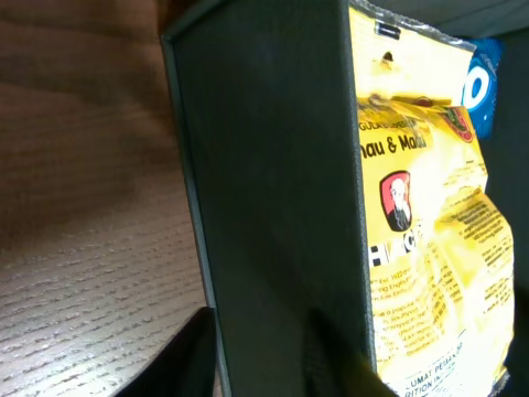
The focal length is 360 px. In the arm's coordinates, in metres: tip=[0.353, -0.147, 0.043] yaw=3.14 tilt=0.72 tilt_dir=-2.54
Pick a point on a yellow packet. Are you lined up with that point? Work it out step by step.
Yellow packet: pixel (439, 233)
Spot straight below the gripper: (170, 275)
Error right in the image ≈ 0.068 m
Error up in the image ≈ 0.020 m
Image right, in the arm's axes = (cos(yaw), sin(yaw)) = (cos(3.14), sin(3.14)) = (-1.000, 0.002)
Image up, in the arm's axes = (-sin(yaw), cos(yaw)) = (-0.002, -1.000)
Move = error right · image right + error up · image up = 0.068 · (-1.000, 0.002) + 0.020 · (-0.002, -1.000) = (-0.068, -0.020) m
Goal = tip + move = (0.353, -0.147) + (-0.068, -0.020) = (0.285, -0.167) m
Distance to move = √((-0.068)² + (-0.020)²) = 0.071 m
Lined up (within 0.02 m)? 0.071 ≥ 0.02, so no
